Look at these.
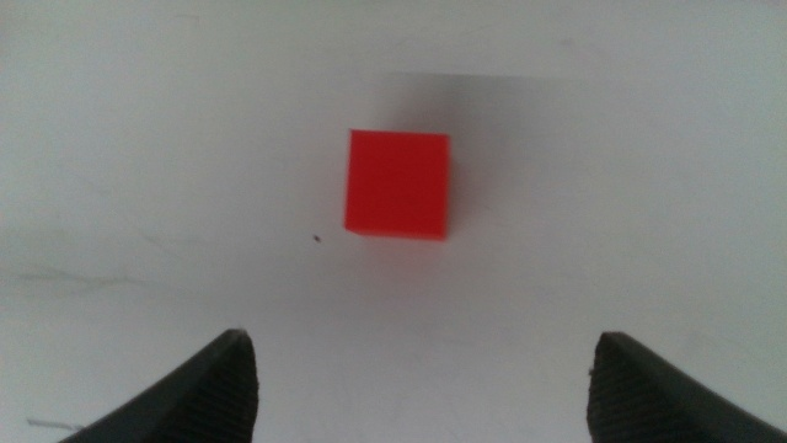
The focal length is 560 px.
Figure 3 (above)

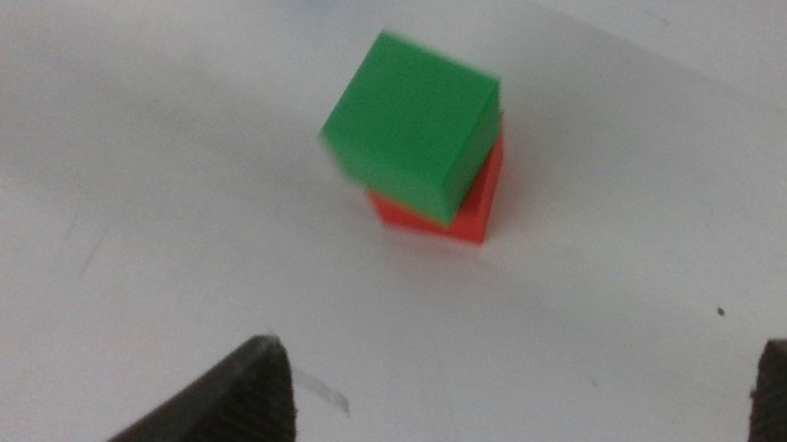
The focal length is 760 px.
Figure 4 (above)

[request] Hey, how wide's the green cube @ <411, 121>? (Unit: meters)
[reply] 0.066
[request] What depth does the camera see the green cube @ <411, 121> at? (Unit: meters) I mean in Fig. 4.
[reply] 0.290
